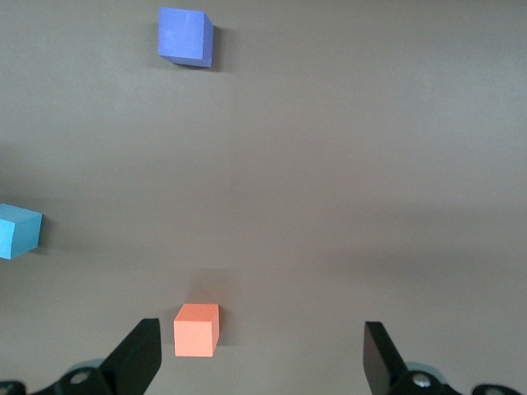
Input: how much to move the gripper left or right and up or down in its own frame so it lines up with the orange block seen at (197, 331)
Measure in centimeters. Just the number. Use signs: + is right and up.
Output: -12.9, -19.0
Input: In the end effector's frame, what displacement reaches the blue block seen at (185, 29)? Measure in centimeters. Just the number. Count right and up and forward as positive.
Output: -12.1, 25.0, 31.9
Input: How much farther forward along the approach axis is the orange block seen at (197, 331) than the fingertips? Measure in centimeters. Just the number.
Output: 36.3
